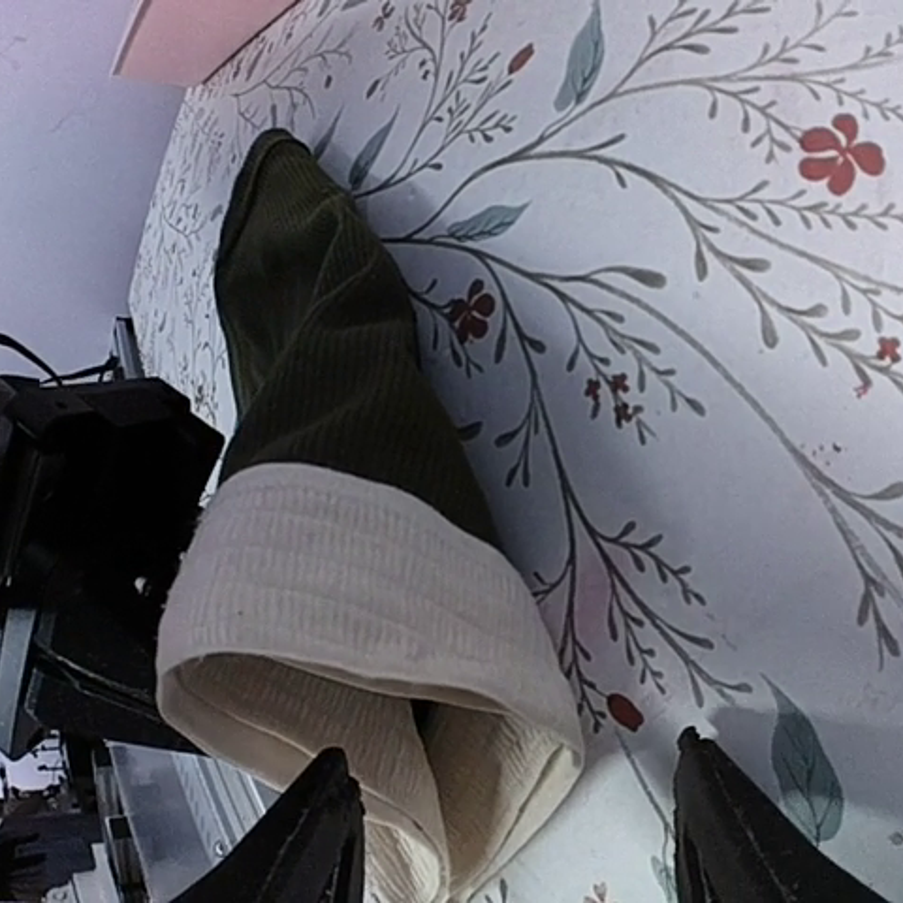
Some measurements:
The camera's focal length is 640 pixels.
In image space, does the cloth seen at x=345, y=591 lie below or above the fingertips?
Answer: above
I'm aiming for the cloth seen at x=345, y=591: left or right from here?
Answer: left
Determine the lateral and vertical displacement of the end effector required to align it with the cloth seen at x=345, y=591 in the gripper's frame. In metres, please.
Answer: left: 0.025 and up: 0.030
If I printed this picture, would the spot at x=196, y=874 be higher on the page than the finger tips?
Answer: no
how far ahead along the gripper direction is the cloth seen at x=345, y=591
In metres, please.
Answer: 0.010
